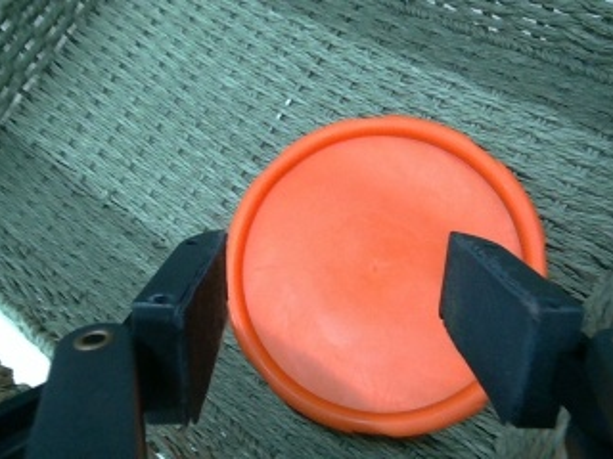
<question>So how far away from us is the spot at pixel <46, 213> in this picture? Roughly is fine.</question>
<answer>~27 cm</answer>
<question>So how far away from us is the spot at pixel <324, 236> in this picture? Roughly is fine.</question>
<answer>~21 cm</answer>
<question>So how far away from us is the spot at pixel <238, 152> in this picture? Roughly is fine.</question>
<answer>~25 cm</answer>
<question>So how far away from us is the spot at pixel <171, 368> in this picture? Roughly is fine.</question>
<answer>~7 cm</answer>
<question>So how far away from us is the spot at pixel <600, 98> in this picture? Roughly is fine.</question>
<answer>~21 cm</answer>
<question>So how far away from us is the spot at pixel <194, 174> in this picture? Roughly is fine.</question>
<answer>~26 cm</answer>
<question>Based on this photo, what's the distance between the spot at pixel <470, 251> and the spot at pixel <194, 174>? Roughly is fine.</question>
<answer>~20 cm</answer>
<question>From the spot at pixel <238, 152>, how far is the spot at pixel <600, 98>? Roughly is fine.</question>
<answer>~19 cm</answer>
